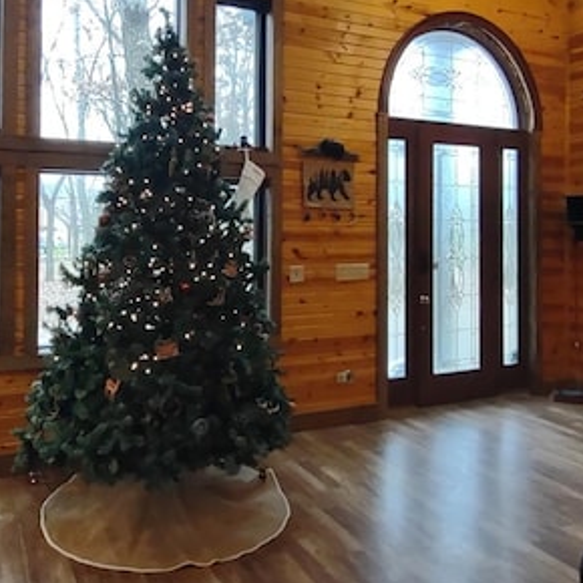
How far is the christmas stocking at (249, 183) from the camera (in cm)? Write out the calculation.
Endpoints: (255, 162), (240, 209)
Actual size ≈ 32.9 cm
Size in the image = √((255 - 240)² + (209 - 162)²) = 49 px
Focal length ≈ 620 px
Depth = focal length × actual size / size in the image = 620 × 32.9 / 49 = 416.3 cm
